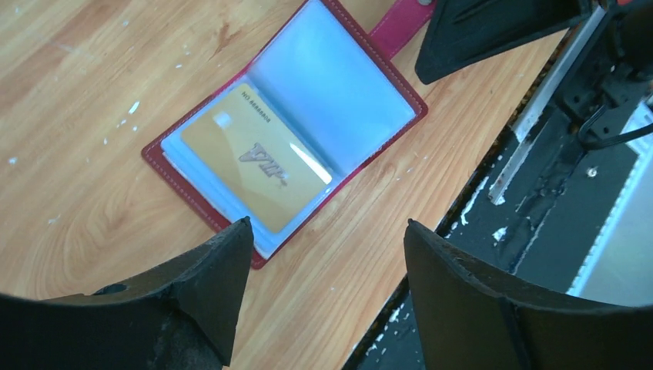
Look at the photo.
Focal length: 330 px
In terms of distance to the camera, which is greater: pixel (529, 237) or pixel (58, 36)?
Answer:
I'd go with pixel (529, 237).
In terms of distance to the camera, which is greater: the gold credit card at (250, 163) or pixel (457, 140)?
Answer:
I'd go with pixel (457, 140).
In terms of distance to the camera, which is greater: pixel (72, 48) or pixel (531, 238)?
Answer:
I'd go with pixel (531, 238).
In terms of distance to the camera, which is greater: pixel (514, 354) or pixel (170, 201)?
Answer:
I'd go with pixel (170, 201).
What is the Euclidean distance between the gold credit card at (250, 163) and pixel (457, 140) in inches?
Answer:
About 6.3 inches apart.
